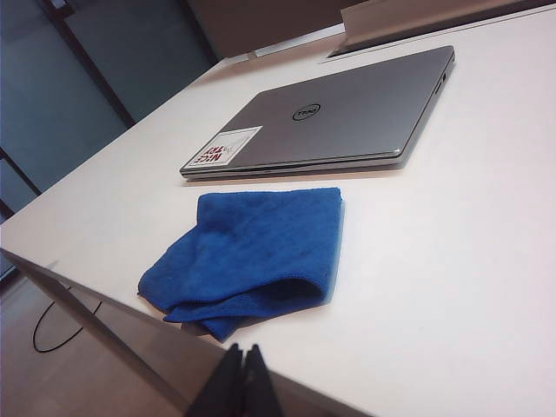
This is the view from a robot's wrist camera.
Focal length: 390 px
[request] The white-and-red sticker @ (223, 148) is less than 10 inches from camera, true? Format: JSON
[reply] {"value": false}
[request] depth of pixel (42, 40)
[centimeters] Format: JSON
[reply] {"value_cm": 241.0}
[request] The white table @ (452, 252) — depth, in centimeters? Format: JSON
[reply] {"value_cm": 26.7}
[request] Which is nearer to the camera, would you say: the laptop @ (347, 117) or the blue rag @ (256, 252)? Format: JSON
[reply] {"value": "blue rag"}
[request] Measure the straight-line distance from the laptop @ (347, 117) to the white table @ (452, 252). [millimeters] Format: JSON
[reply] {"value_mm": 233}
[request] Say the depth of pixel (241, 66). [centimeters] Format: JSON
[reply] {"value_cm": 101.6}
